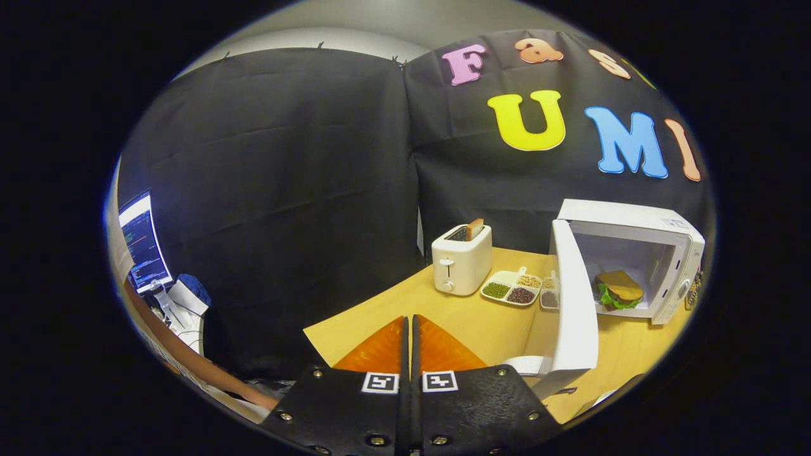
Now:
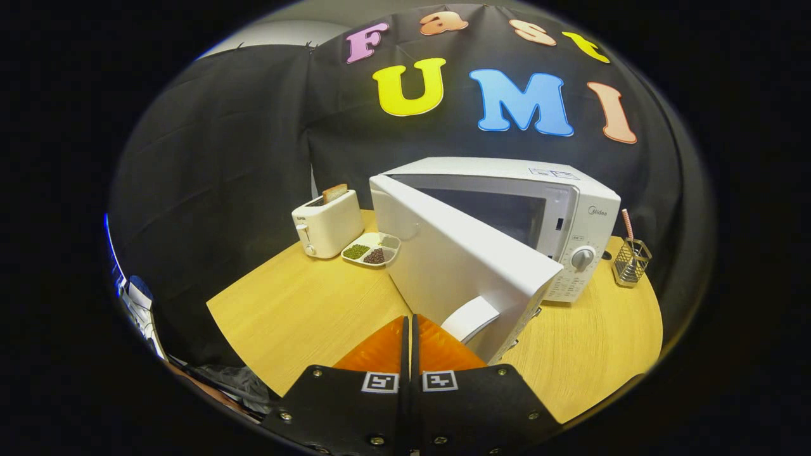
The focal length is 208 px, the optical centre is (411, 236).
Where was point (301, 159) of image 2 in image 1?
[410, 184]
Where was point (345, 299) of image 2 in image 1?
[503, 343]
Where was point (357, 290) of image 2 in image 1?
[512, 333]
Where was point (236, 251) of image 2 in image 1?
[331, 272]
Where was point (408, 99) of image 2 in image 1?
[531, 133]
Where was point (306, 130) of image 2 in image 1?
[414, 153]
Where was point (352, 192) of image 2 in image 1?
[488, 229]
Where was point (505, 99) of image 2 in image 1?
[617, 140]
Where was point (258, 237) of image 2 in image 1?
[359, 260]
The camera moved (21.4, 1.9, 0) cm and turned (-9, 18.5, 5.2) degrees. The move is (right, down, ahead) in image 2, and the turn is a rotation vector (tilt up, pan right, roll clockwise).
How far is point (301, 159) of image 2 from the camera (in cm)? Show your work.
Match in image 1: (410, 184)
Lens distortion: too large to triangulate
Estimated depth ≈ 88.6 cm
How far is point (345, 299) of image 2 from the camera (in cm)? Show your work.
Match in image 1: (503, 343)
Lens distortion: too large to triangulate
Estimated depth ≈ 39.6 cm
